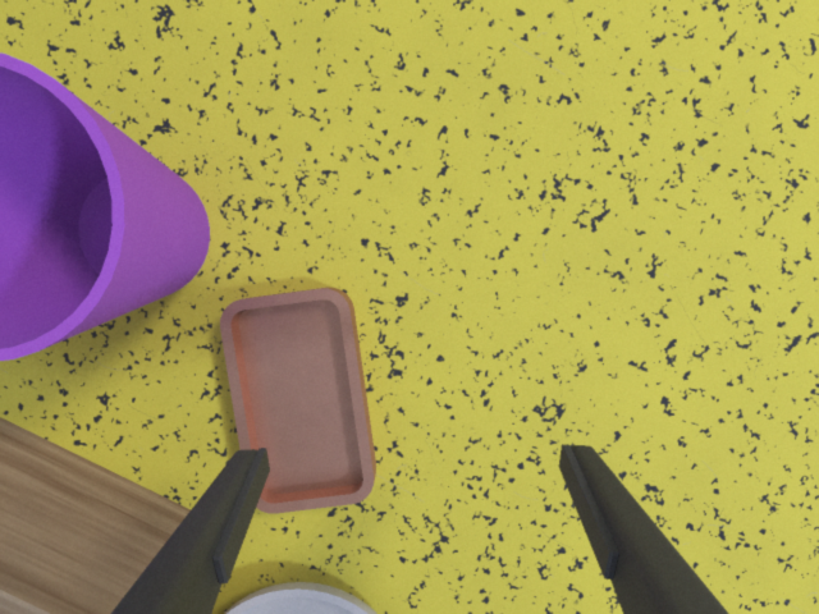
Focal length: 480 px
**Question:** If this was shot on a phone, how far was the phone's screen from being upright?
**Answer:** 85 degrees

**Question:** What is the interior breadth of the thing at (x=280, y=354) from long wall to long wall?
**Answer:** 4 centimetres

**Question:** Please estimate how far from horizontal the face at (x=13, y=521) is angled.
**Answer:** 90 degrees

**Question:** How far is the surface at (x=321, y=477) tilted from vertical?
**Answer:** 90 degrees

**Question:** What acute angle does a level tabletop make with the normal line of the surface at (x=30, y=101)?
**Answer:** 9 degrees

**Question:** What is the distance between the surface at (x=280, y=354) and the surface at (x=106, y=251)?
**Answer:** 8 centimetres

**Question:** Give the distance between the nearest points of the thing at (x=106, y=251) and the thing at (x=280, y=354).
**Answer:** 2 centimetres

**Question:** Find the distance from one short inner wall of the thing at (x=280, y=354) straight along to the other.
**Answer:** 8 centimetres

